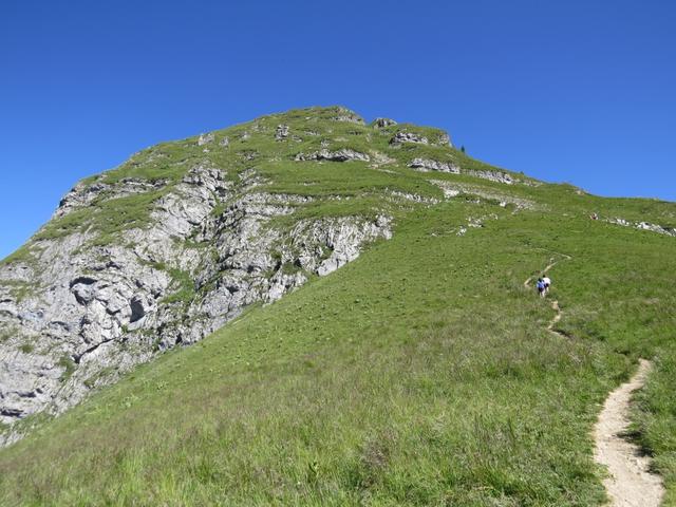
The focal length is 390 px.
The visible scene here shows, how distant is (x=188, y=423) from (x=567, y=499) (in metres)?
12.4

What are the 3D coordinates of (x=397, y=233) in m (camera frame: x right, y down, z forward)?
(9.30, -3.04, 60.50)

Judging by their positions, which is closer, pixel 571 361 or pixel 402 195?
pixel 571 361

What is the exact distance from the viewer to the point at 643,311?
61.8 feet

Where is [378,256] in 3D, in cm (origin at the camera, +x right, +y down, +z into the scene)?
(531, 34, 5069)

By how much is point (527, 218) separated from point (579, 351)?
153ft

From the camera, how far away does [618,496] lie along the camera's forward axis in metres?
6.39

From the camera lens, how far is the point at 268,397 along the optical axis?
1598 cm

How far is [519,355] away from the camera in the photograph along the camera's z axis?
14.4m

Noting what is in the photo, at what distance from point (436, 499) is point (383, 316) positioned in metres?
22.6

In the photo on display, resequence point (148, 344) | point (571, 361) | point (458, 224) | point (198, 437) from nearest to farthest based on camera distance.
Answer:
point (198, 437) < point (571, 361) < point (458, 224) < point (148, 344)

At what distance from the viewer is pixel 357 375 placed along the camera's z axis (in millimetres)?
16312

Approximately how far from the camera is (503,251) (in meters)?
40.4

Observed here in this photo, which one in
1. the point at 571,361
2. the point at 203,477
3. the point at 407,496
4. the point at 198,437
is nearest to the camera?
the point at 407,496

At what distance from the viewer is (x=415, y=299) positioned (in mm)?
31062

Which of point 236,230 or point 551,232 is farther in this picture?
point 236,230

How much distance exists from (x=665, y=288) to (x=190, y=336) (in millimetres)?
60451

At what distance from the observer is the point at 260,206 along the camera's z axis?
7844 cm

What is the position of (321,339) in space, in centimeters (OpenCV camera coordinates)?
(-116, 610, 2750)

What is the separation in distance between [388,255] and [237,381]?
3042 centimetres

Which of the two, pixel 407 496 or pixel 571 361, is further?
pixel 571 361

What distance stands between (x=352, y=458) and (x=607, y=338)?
49.1 feet

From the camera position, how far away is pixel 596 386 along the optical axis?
1159 centimetres
